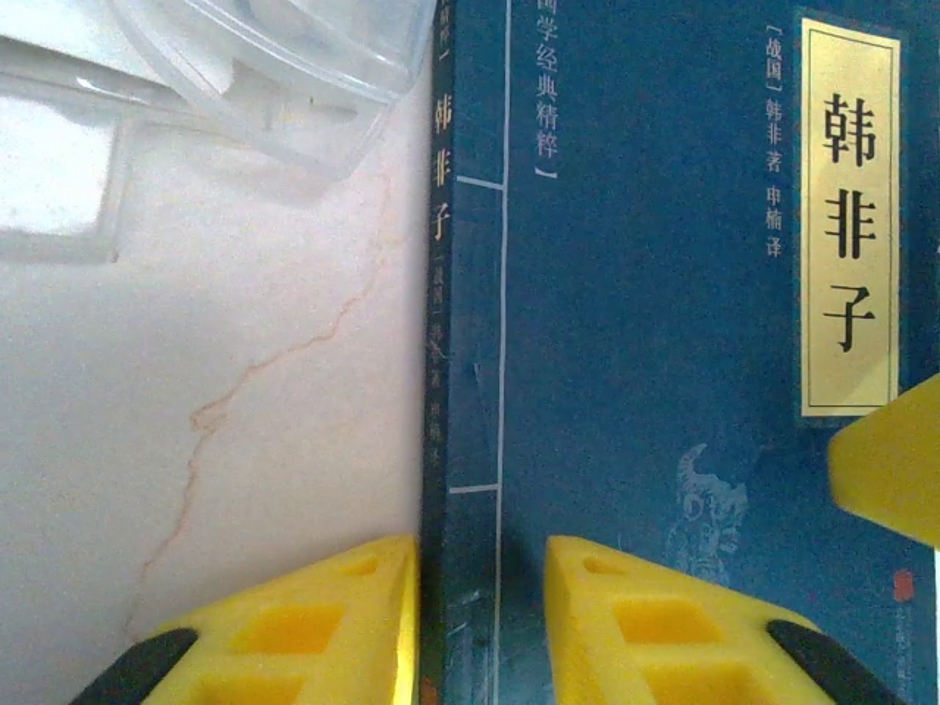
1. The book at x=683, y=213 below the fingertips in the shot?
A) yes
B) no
B
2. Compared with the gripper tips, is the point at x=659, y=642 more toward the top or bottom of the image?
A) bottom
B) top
A
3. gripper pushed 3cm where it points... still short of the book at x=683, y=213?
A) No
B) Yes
B
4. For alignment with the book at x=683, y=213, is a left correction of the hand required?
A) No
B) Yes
A
